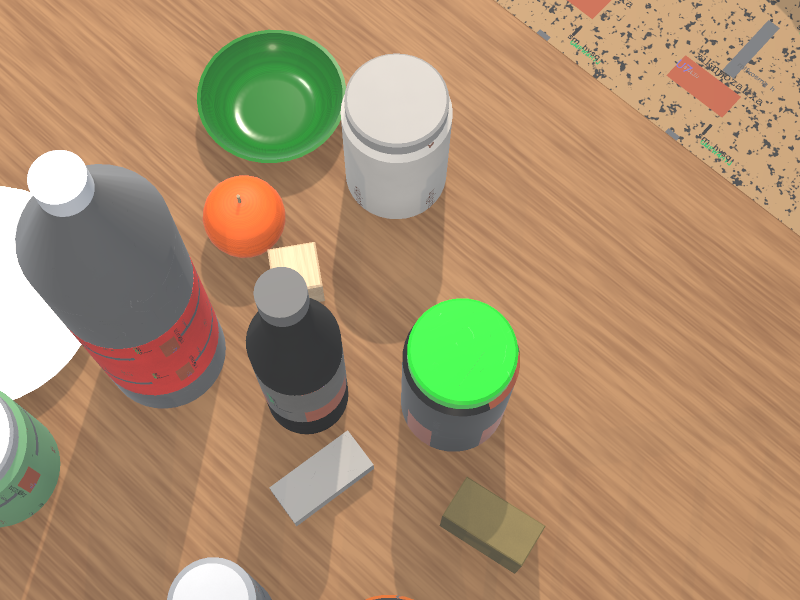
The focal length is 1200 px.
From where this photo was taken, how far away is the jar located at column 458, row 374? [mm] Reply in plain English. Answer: Estimated at 751 millimeters.
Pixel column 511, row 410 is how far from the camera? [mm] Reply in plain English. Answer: Somewhere near 884 millimeters.
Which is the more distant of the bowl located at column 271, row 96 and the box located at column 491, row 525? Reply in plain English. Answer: That would be the bowl.
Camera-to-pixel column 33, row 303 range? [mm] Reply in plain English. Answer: Roughly 904 millimeters from the viewpoint.
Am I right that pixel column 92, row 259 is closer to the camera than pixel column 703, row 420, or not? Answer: Yes
